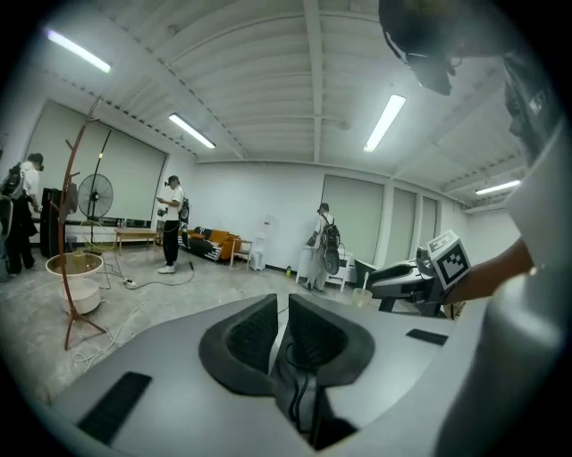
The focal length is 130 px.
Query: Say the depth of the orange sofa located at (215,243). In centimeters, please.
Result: 300.3
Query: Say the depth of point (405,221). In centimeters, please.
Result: 276.7
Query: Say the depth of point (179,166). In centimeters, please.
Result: 320.9
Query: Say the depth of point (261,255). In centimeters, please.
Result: 297.3
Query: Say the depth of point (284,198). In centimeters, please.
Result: 328.5
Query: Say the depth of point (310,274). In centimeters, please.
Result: 244.1
